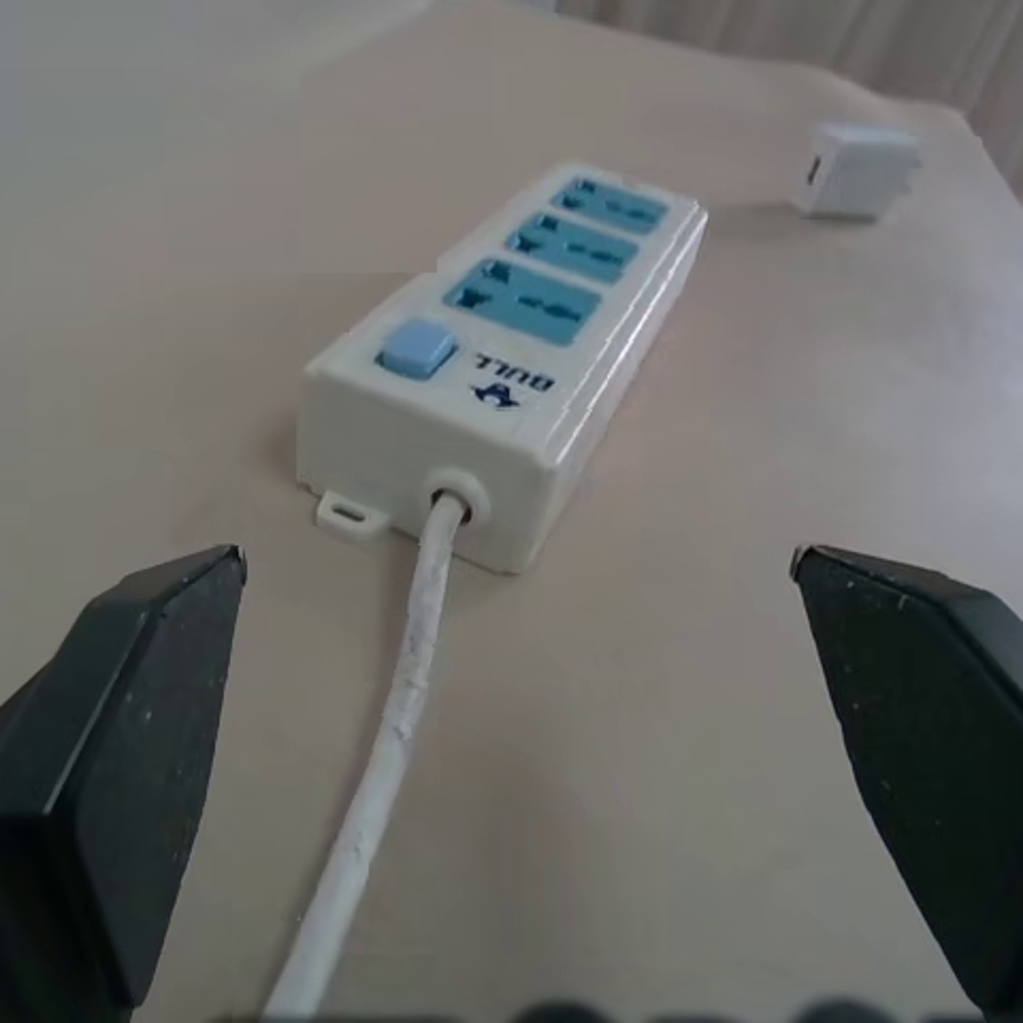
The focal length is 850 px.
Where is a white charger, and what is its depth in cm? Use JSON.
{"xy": [859, 169], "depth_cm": 38.4}
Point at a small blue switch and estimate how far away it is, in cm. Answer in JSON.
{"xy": [416, 350], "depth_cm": 17.6}
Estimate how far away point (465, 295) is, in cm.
20.9
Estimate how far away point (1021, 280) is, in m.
0.380
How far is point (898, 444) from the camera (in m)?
0.258
